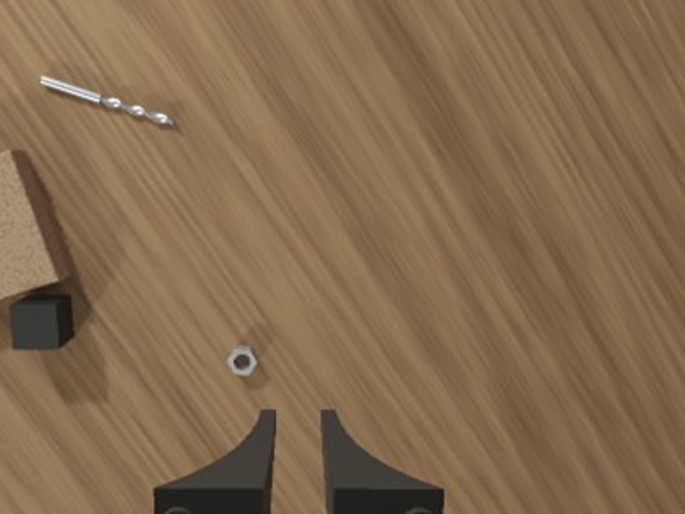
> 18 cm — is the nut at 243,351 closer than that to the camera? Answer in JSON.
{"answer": false}
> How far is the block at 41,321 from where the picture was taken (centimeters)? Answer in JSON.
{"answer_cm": 37.2}
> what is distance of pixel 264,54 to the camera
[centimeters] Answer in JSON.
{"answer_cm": 38.7}
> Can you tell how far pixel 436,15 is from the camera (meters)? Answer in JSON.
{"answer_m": 0.392}
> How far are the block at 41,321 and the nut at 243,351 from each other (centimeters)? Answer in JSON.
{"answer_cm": 12.1}
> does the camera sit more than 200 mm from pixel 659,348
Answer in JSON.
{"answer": true}
